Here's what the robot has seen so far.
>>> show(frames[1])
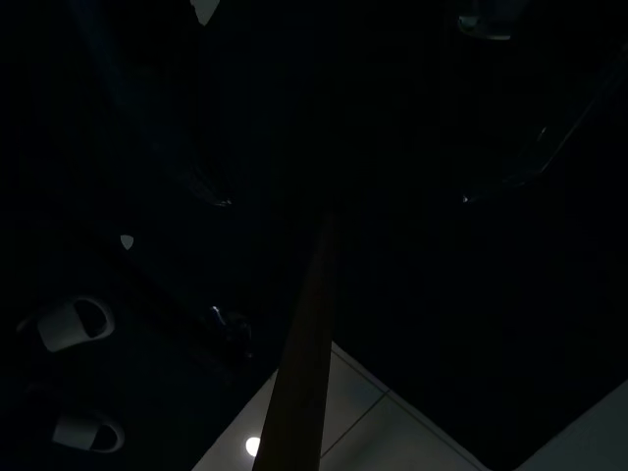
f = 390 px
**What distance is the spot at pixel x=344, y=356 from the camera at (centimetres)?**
81.6 centimetres

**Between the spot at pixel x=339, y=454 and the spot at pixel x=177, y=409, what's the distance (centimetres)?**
38.7 centimetres

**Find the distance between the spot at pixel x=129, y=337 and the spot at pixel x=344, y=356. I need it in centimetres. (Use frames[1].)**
48.6 centimetres

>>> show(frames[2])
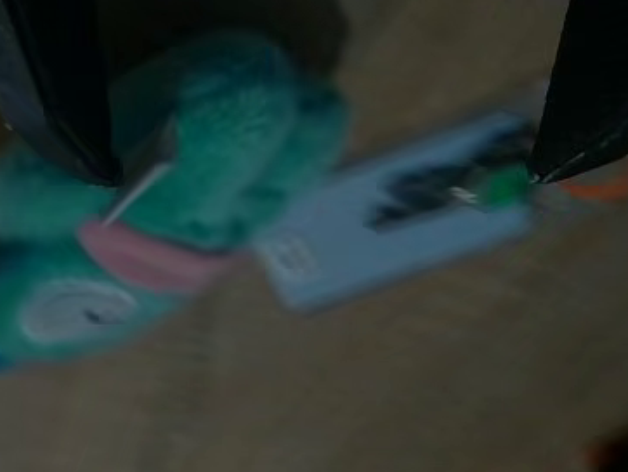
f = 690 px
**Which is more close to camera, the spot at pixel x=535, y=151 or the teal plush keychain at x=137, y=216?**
the spot at pixel x=535, y=151

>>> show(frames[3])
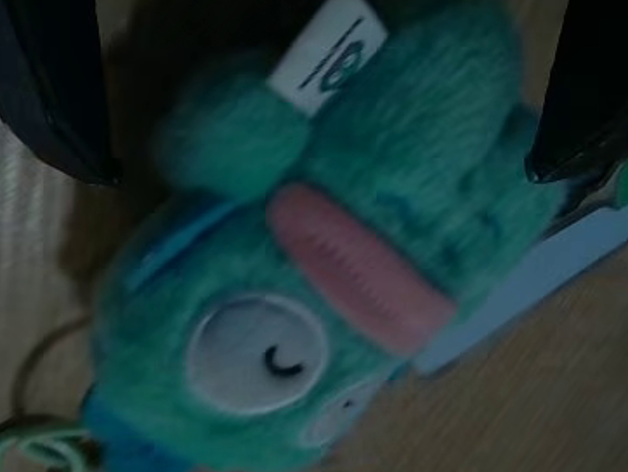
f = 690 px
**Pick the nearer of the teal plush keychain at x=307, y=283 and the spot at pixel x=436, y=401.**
the teal plush keychain at x=307, y=283

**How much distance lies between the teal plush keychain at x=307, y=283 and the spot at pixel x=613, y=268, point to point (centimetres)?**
14.6 centimetres

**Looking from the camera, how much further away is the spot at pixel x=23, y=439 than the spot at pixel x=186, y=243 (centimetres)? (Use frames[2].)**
13.0 centimetres

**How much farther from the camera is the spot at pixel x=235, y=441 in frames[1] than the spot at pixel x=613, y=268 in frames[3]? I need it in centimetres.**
71.0 centimetres

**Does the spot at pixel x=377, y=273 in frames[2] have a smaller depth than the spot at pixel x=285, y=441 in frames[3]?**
nope

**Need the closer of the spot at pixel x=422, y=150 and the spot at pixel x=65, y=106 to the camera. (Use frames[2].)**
the spot at pixel x=65, y=106

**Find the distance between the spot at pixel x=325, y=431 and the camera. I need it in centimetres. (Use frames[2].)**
32.9 centimetres

